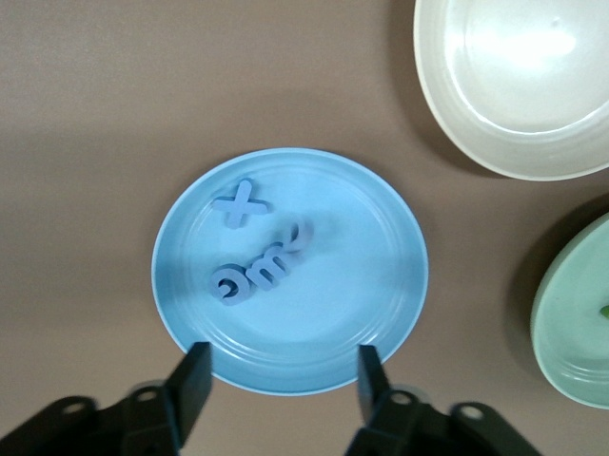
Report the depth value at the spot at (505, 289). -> 301 mm
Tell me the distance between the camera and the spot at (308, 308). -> 295 mm
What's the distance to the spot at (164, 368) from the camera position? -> 314 mm
